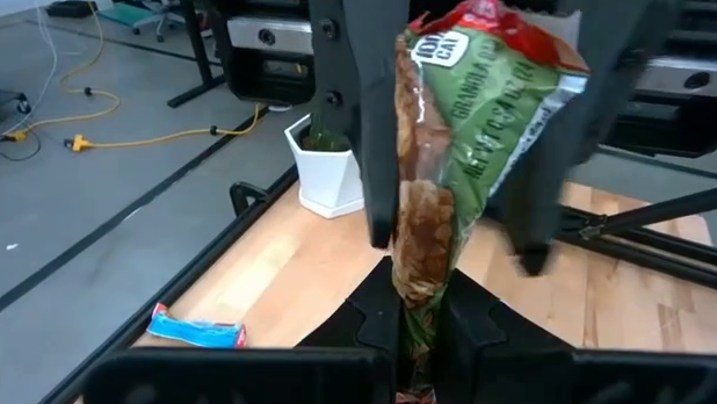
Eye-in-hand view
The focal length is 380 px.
Determine whether the surface at (252, 88) or the surface at (109, 62) is closer to the camera. Return JSON. Answer: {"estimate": "surface at (252, 88)"}
Tell me the distance from the viewpoint to the surface at (23, 95). I need it in feet. Return JSON. Answer: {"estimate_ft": 9.4}
the camera and the surface at (628, 235) more than 1 foot apart? Return JSON. Answer: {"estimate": true}
Given the surface at (621, 391) and the surface at (96, 64), return the one closer to the camera. Return JSON. Answer: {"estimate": "surface at (621, 391)"}
In this photo, does the surface at (159, 51) lie less than 30 feet from the point the shot was taken from? Return JSON. Answer: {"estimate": true}
How long would a straight line from the surface at (628, 235) to the surface at (96, 64) be? I need it in feet. Return JSON. Answer: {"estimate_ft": 14.1}
